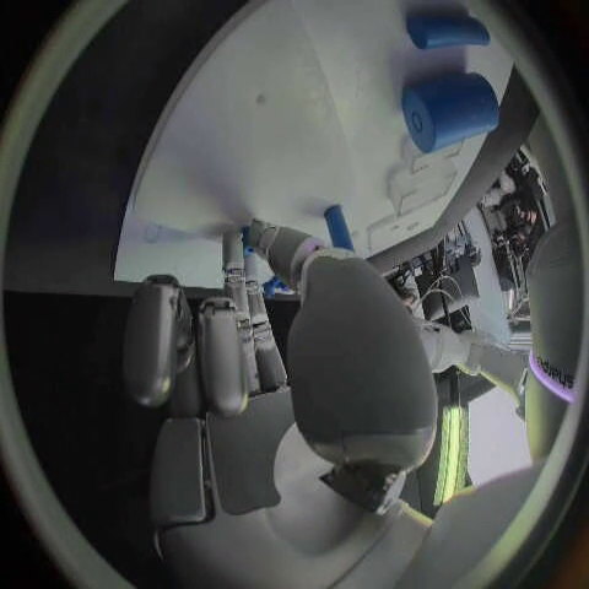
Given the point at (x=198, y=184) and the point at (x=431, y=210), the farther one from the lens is the point at (x=431, y=210).
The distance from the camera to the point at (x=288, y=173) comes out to 95mm.
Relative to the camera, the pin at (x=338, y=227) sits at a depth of 130mm.
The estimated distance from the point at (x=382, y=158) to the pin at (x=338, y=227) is 58mm.
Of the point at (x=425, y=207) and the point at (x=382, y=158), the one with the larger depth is the point at (x=425, y=207).
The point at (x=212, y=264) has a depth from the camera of 179mm.
